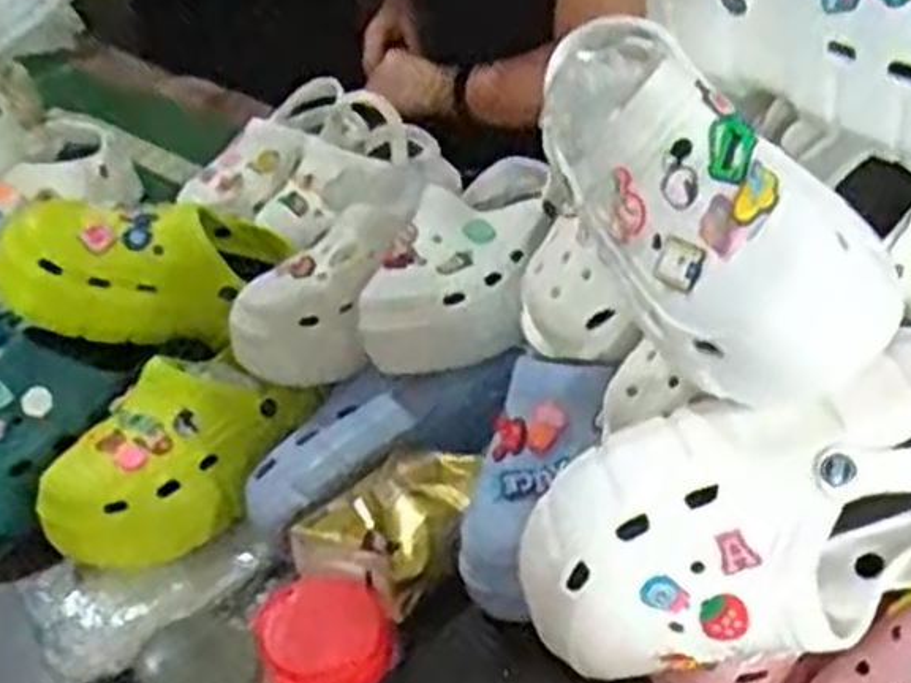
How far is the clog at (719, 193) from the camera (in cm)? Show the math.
Edge pixels: (551, 57), (863, 369)
True size ≈ 21.9 cm
Apparent size = √((863 - 551)² + (369 - 57)²) = 441 px
Focal length ≈ 1130 px
Distance = focal length × true size / apparent size = 1130 × 21.9 / 441 = 56.1 cm
